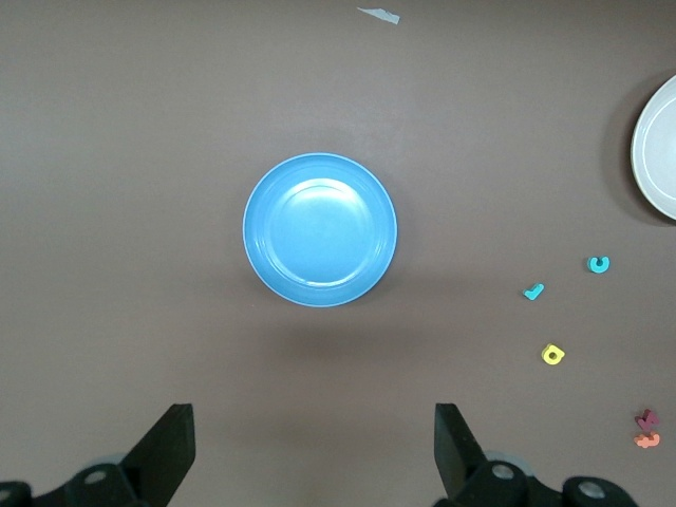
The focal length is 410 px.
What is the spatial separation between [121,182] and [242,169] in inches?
6.44

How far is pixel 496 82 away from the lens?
51.2 cm

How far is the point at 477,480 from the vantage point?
103 mm

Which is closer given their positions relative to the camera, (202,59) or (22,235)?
(202,59)

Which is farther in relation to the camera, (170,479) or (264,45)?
(264,45)

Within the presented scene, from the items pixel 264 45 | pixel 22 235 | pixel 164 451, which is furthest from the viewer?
pixel 22 235

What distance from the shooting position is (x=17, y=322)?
574mm

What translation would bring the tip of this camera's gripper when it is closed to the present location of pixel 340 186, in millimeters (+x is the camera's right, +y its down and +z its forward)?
(9, -155, 364)

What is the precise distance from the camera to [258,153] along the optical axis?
0.532 meters

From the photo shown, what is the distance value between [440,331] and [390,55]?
1.199ft

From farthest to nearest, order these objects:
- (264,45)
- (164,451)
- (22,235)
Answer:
(22,235) > (264,45) > (164,451)

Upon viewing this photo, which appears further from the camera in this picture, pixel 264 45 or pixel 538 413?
pixel 538 413

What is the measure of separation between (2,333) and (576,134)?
82.7 centimetres

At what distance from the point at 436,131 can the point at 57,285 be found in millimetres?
556

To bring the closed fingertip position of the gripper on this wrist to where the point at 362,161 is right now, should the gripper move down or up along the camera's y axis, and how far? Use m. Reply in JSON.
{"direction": "up", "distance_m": 0.188}

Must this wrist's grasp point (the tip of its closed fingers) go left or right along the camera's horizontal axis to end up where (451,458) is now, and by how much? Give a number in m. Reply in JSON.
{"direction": "right", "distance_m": 0.044}

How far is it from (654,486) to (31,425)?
90.9cm

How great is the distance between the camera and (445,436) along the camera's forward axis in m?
0.133

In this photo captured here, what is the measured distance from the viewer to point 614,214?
0.533 metres

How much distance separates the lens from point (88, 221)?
0.550 meters

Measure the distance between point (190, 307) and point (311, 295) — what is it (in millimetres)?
172

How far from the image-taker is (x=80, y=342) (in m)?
0.576

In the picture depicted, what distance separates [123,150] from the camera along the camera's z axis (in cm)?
53.6

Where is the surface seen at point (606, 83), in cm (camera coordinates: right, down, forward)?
(33.3, -21.9, 50.9)

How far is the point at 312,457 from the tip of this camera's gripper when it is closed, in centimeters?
48.6

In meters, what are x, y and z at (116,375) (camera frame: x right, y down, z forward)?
(-0.322, 0.168, 0.582)

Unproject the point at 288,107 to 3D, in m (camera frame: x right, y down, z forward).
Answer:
(-0.067, -0.193, 0.523)
